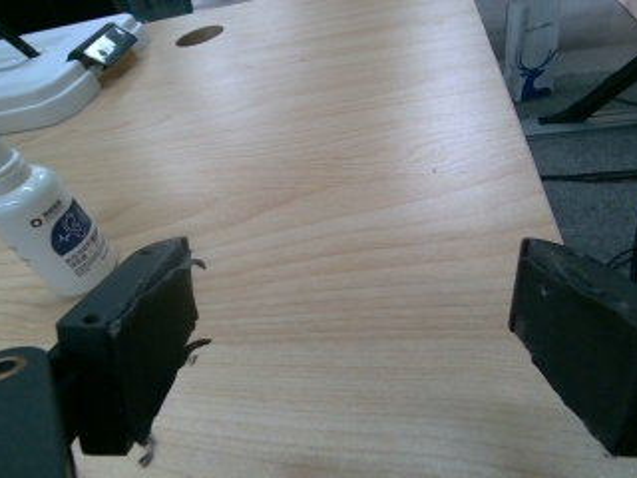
1. Is the surface at (118, 168) more remote from the camera than the surface at (476, 357)? Reply YES or NO.
YES
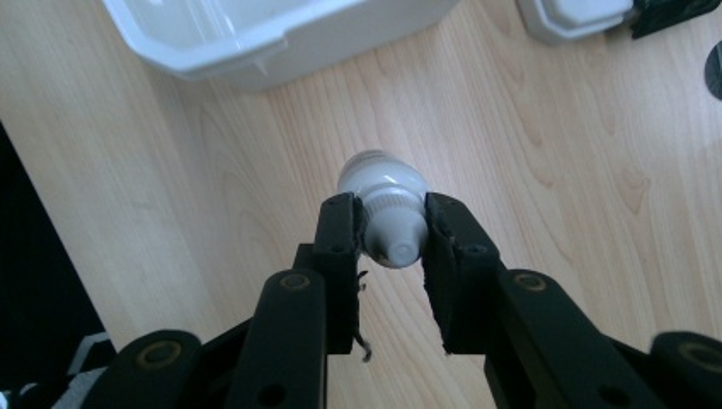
2. Is the surface at (494, 295) more remote from the camera than the surface at (314, 111)? Reply YES or NO.
NO
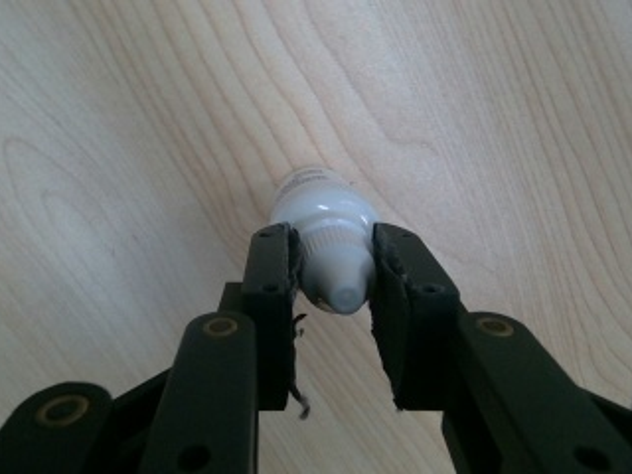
3. Is the surface at (465, 46) more remote from the camera than the surface at (346, 445)? Reply YES or NO.
NO
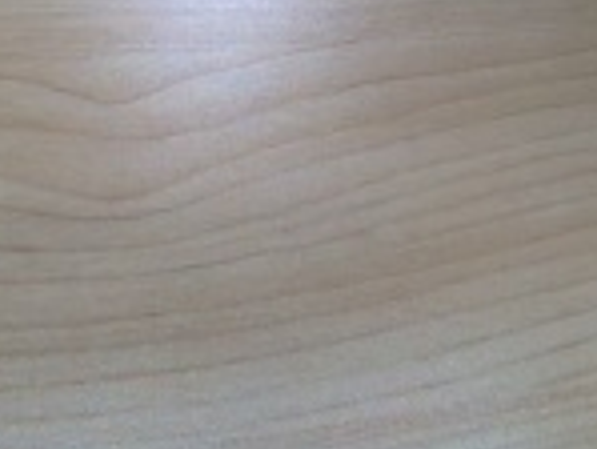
4. Is the surface at (518, 74) more remote from the camera than the surface at (446, 414)? Reply YES or NO.
YES
